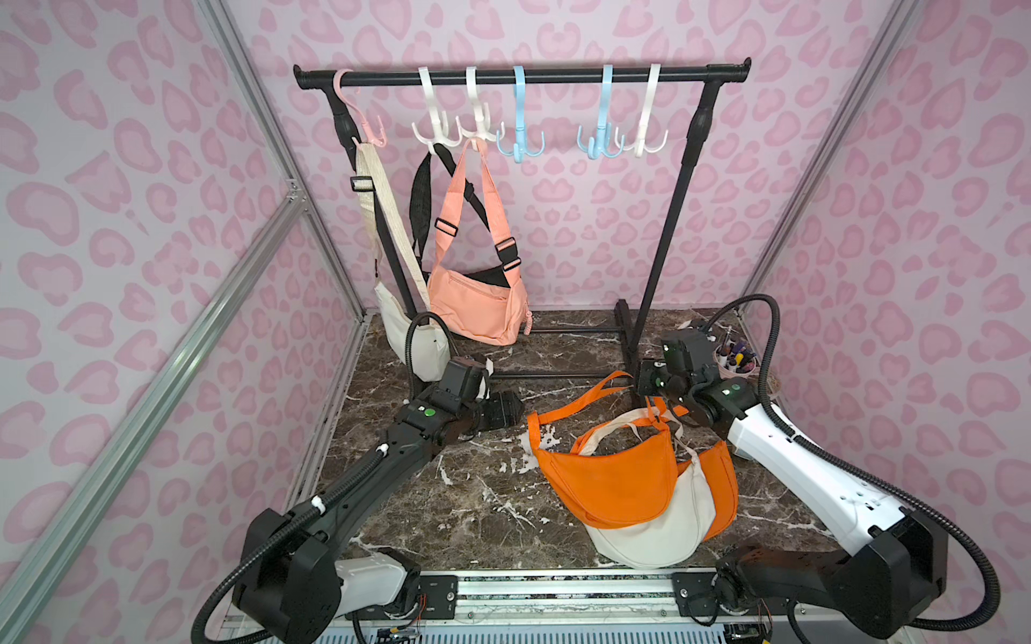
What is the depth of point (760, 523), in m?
0.835
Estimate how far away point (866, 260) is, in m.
0.818
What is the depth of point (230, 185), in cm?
75.5
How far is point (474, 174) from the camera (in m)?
0.969
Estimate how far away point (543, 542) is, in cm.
81.2
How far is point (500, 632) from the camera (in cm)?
71.5
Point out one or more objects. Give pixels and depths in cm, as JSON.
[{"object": "pink plastic hook", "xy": [381, 141], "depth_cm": 65.8}]
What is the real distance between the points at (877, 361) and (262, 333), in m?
1.269
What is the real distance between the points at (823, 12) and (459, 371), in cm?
91.2
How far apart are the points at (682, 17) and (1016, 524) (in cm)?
96.8
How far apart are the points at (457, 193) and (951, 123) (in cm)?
82.9
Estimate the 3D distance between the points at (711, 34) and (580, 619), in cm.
111.0
